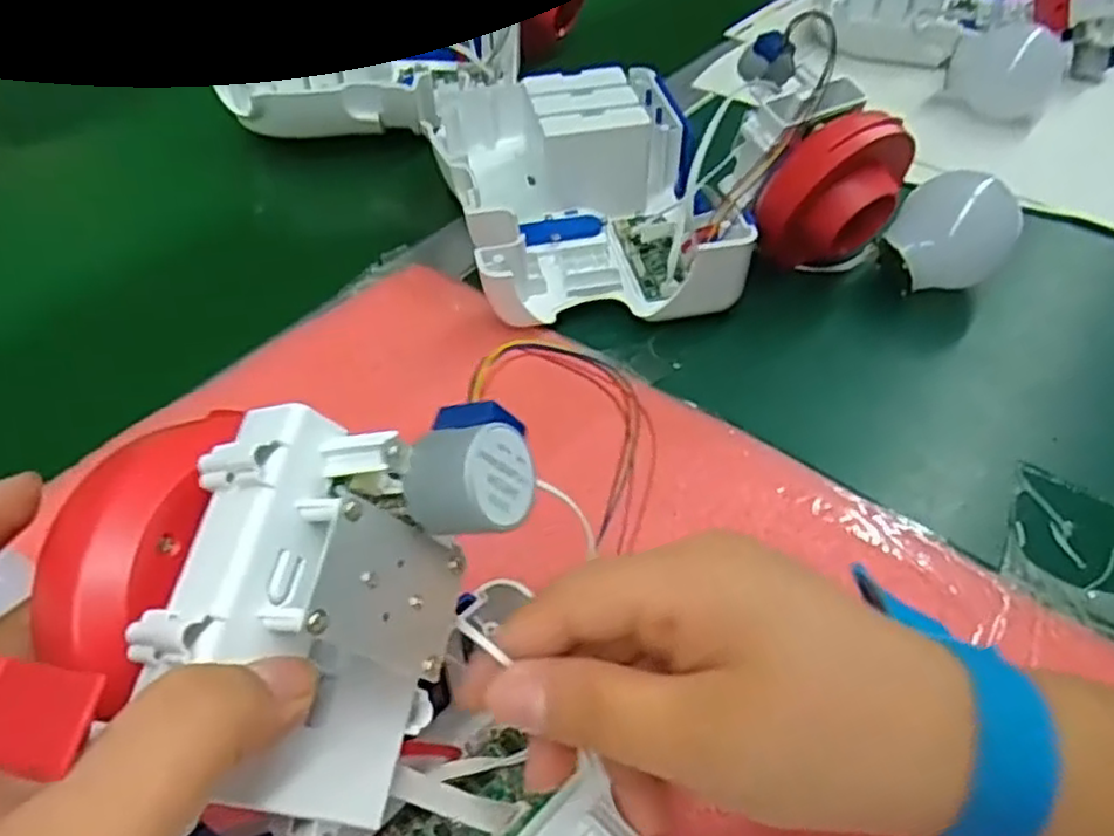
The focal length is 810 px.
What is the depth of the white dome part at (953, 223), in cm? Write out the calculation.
Endpoints: (885, 231), (1022, 230)
Physical size ~ 7.2 cm
Size in the image = sqrt((1022 - 885)**2 + (231 - 230)**2) = 137 px
Depth = focal length * physical size / size in the image = 810 * 7.2 / 137 = 42.6 cm
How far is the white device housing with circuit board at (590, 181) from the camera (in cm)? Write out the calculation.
Endpoints: (468, 233), (758, 233)
Physical size ~ 16.1 cm
Size in the image = 758 - 468 = 290 px
Depth = focal length * physical size / size in the image = 810 * 16.1 / 290 = 45.0 cm
